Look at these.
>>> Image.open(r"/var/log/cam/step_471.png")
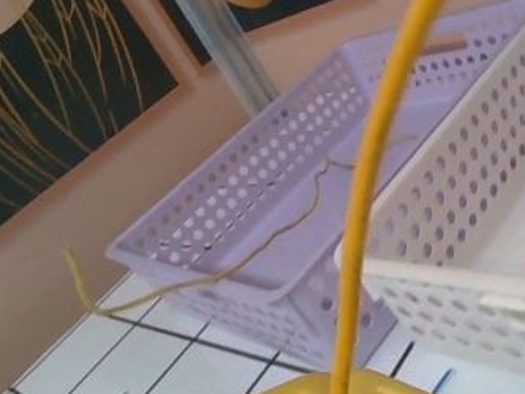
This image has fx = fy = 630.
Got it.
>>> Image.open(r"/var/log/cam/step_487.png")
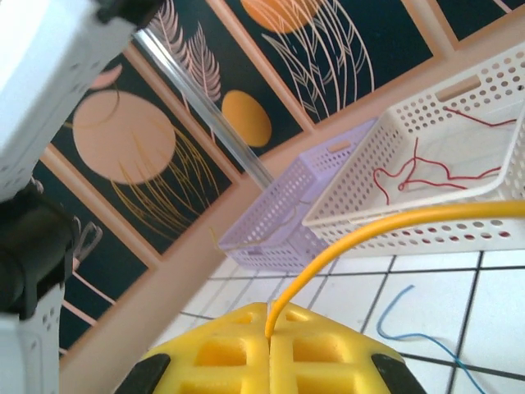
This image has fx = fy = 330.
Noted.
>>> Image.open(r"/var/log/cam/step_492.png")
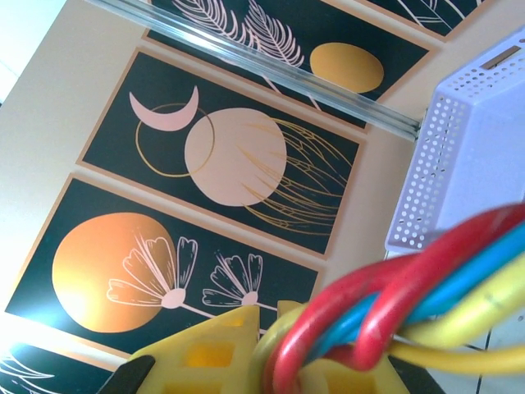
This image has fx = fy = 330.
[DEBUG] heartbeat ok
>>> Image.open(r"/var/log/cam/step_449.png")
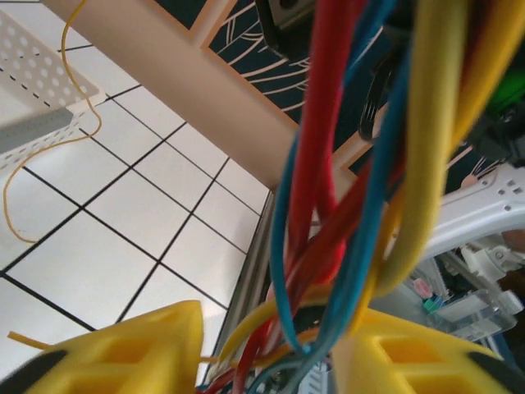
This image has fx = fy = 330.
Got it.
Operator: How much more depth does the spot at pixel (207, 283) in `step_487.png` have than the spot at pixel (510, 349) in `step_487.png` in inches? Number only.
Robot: 21.4
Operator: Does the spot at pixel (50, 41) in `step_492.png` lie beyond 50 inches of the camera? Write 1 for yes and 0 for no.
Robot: 0
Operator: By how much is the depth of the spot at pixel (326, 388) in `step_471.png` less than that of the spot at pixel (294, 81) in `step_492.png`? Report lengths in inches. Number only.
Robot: 29.4
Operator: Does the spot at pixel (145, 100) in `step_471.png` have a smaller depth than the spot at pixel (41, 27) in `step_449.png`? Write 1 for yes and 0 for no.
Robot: 0
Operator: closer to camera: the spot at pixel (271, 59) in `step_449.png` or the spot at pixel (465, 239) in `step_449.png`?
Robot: spot at pixel (465, 239) in `step_449.png`
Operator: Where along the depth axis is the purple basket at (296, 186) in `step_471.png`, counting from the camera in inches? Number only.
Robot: 24.6
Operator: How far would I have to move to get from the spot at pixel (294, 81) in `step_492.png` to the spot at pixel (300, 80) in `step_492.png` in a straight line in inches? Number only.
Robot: 0.6
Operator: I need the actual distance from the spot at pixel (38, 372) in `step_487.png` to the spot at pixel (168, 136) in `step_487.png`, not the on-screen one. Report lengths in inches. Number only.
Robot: 28.1
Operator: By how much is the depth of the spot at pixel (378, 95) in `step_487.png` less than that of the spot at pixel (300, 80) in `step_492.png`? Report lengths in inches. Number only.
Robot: 6.1
